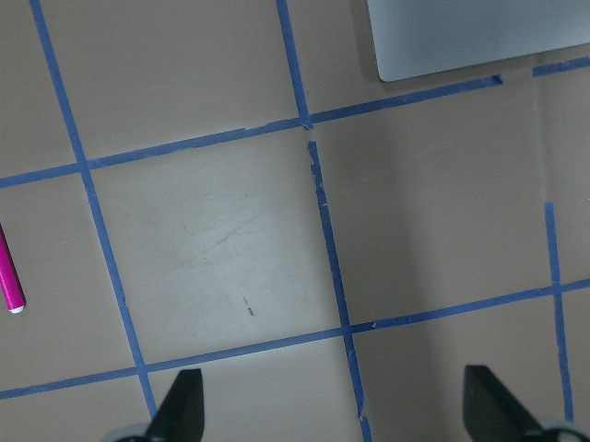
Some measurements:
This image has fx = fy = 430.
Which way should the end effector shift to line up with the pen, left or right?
Left, no doubt.
